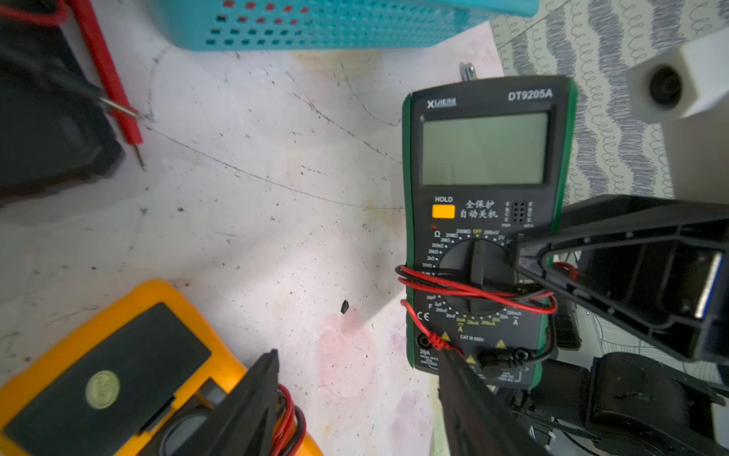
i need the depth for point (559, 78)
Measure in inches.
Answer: 5.0 in
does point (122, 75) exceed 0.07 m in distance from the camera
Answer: yes
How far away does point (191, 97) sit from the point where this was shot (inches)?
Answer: 6.4 in
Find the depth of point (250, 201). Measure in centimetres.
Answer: 17.6 cm
